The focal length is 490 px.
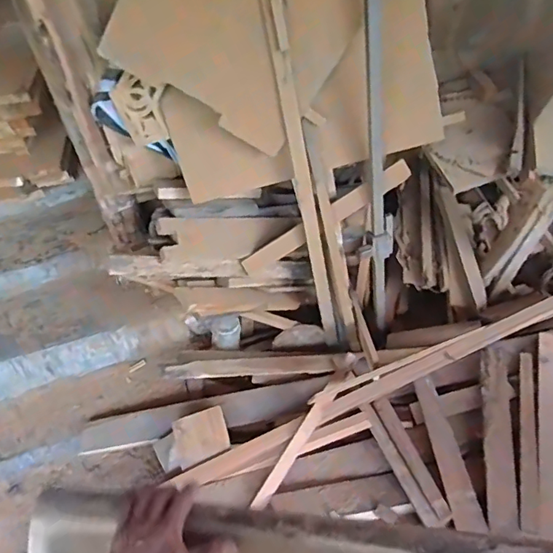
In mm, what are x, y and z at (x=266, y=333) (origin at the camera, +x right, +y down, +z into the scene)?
(-37, 220, 1880)

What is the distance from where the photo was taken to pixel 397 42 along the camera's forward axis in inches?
50.58

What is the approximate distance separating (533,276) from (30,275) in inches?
75.32

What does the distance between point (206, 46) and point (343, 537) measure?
1.10m

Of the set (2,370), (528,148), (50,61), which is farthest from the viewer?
(2,370)

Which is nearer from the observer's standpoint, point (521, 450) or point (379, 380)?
point (521, 450)

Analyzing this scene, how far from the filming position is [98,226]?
189.5 centimetres

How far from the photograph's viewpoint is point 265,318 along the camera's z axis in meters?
1.66

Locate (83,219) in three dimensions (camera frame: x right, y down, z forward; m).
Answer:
(-0.753, -0.222, 1.912)

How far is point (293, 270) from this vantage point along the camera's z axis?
1657 mm

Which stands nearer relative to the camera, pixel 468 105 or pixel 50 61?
pixel 50 61

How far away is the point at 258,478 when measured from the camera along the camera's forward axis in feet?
4.72

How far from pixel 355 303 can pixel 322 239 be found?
0.897 feet

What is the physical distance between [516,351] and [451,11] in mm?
1007

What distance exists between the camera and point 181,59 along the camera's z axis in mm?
1208

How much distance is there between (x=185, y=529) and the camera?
22.27 inches

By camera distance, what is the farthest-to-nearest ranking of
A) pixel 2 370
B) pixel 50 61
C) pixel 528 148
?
pixel 2 370 → pixel 528 148 → pixel 50 61

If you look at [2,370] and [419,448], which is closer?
[419,448]

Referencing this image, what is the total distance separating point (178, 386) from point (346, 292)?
0.67m

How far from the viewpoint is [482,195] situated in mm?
1809

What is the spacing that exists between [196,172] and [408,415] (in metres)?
0.93

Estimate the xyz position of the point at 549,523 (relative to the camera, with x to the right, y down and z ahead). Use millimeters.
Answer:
(643, 582, 1157)

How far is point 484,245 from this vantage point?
69.55 inches
